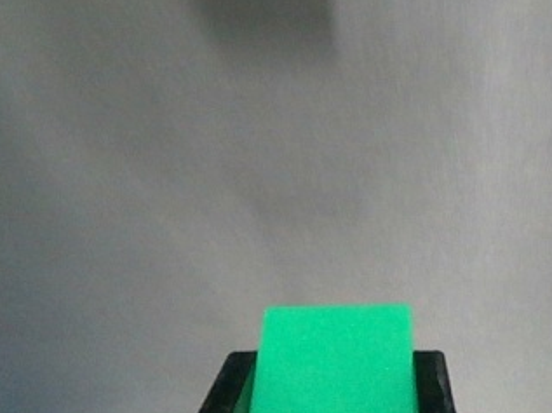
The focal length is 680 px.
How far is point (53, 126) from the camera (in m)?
0.23
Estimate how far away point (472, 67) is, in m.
0.22
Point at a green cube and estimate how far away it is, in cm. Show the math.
Position in the image: (333, 401)
Edges: (250, 411), (414, 408)
Span in the image = √((414 - 250)² + (411 - 408)²) = 164 px
Real span ≈ 3.3 cm
Distance = focal length · real span / span in the image = 680 · 3.3 / 164 = 13.7 cm
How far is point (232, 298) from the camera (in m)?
0.29
